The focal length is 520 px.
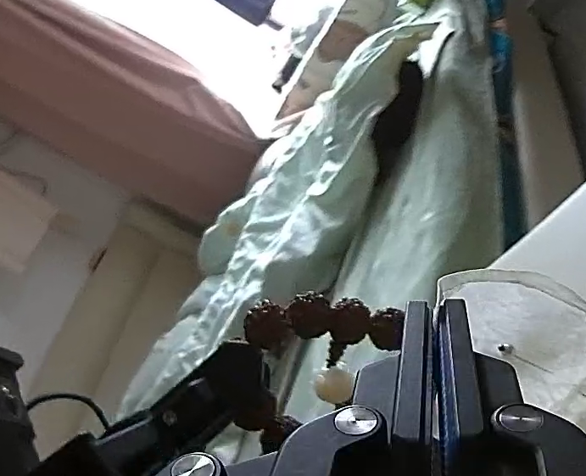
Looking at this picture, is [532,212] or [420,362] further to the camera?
[532,212]

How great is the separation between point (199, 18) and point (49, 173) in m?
1.177

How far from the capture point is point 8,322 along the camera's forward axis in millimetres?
2271

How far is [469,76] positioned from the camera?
0.878m

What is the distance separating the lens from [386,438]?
0.262 ft

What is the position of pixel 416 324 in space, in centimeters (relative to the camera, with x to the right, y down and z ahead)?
(2.7, 2.0, 11.4)

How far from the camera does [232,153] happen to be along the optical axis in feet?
7.314

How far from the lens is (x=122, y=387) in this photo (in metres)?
2.273

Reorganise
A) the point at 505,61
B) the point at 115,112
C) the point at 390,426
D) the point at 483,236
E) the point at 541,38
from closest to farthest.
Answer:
the point at 390,426 → the point at 483,236 → the point at 505,61 → the point at 541,38 → the point at 115,112

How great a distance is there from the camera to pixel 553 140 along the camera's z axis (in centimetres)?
88.2

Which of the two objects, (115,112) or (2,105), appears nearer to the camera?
(115,112)

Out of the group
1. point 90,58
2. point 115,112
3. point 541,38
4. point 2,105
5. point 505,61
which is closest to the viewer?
point 505,61

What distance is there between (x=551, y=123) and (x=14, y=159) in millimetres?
2708

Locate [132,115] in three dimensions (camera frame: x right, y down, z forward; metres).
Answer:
(-0.735, -0.515, 2.226)

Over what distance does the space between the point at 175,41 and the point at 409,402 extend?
8.199 feet

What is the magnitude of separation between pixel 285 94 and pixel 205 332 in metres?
1.085

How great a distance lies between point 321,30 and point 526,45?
961 mm

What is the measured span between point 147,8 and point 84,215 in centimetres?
111.2

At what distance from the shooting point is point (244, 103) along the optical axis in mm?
2212

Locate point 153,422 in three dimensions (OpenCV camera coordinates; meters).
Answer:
(-0.050, 0.063, 0.169)

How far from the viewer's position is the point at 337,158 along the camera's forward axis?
930 mm

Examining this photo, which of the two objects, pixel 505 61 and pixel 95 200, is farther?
pixel 95 200

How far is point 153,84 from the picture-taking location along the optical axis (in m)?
2.046
